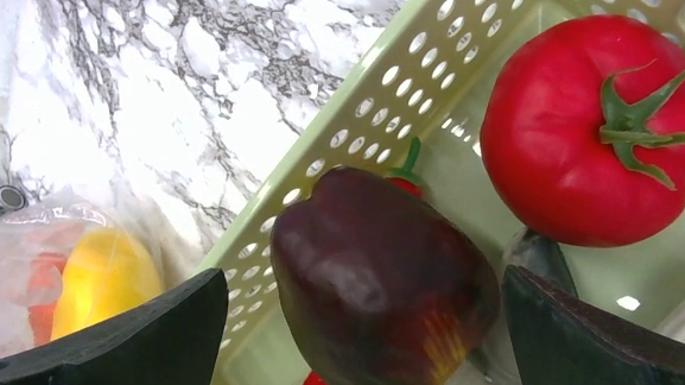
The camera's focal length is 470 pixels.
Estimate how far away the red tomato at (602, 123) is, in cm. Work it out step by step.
True span: about 7.5 cm
Endpoints: (534, 228), (660, 35)
Span in pixels = sqrt((660 - 534)^2 + (228 - 35)^2) = 230 px
Distance from the camera = focal length * true span / span in pixels = 470 * 7.5 / 230 = 15.3 cm
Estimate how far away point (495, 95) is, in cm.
16.7
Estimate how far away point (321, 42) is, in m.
0.256
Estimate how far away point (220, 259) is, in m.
0.180
